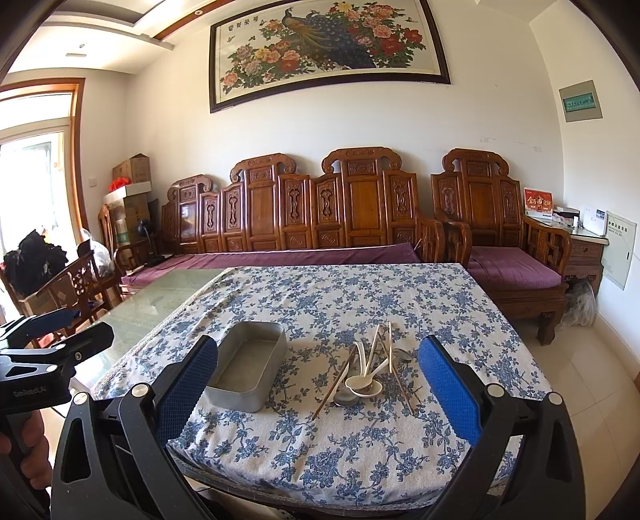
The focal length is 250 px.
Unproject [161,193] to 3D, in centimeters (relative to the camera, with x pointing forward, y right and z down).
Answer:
(189.0, -147.2, -71.9)

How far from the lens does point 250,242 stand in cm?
171.9

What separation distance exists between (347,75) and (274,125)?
62.6 centimetres

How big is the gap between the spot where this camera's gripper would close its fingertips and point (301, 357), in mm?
387

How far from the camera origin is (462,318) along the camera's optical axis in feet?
1.768

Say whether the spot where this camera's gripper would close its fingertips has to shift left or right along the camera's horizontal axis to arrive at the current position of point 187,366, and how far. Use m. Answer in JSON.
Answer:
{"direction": "left", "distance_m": 0.055}

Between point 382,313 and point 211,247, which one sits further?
point 211,247

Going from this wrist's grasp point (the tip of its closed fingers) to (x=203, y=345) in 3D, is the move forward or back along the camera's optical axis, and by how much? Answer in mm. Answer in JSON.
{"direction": "back", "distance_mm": 29}

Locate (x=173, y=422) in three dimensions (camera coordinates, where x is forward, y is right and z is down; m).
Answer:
(0.066, -0.053, 0.055)

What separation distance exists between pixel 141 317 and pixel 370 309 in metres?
0.749

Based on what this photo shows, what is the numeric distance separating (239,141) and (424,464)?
1987mm

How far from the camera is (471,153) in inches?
49.75

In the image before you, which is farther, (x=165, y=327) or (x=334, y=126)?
(x=334, y=126)

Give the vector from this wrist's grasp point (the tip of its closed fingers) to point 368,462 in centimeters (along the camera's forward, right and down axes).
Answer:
(12.6, 6.7, 22.5)

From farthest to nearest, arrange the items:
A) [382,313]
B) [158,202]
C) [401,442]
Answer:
[158,202] → [382,313] → [401,442]

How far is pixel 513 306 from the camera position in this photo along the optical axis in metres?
0.859

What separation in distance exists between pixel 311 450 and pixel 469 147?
5.913 ft

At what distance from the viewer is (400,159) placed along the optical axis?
1.396 meters

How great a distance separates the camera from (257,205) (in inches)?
65.72

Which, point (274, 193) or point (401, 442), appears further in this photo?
point (274, 193)

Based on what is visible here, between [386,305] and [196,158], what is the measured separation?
190.1 cm

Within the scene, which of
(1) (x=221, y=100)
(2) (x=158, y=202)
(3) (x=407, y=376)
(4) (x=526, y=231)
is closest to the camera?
(3) (x=407, y=376)

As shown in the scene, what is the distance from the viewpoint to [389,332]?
1.758ft

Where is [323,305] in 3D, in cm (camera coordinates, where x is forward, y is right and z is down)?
(68.6, 1.3, 9.7)

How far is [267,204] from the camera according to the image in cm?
165.1

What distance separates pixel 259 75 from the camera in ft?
4.492

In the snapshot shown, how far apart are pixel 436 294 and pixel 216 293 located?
72.6cm
